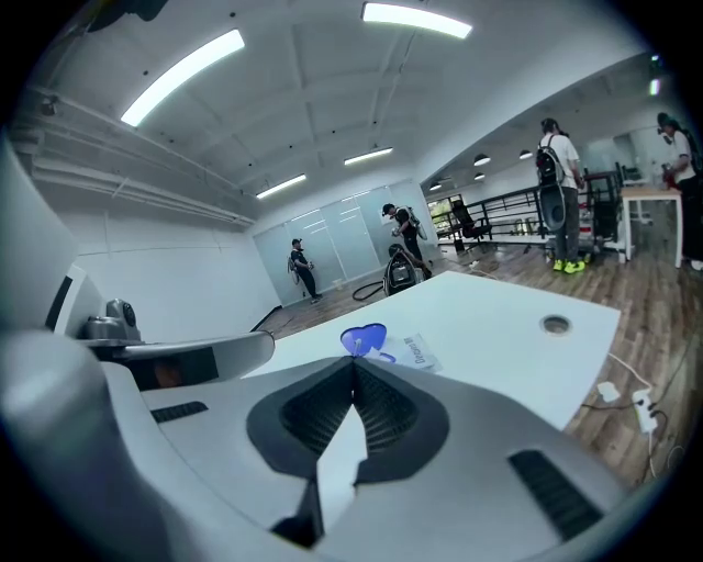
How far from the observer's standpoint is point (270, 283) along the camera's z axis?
181.13 inches

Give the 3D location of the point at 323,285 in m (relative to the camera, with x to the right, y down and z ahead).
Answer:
(-0.906, 0.219, 4.600)

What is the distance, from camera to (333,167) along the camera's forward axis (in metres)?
4.115

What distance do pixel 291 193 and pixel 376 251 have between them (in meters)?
2.888

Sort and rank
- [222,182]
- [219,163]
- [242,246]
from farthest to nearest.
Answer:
[242,246] → [222,182] → [219,163]

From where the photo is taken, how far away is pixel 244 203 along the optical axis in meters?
3.978

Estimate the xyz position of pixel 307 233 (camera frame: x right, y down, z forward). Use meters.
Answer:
(-1.336, -1.233, 4.364)

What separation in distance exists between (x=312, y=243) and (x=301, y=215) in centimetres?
82.7

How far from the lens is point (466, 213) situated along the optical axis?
283.5cm

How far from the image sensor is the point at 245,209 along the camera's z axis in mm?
4083

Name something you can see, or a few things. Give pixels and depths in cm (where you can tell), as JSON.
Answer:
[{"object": "pouch", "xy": [417, 352], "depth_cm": 27.3}, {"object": "lid", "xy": [364, 340]}]

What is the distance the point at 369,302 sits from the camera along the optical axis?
261.5cm

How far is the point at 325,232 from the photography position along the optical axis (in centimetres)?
439.7

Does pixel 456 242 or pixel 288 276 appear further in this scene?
pixel 288 276

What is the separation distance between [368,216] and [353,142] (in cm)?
198.1

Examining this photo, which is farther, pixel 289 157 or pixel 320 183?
pixel 320 183

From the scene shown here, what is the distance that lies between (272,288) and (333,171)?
3749mm

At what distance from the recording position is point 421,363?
9.79 inches
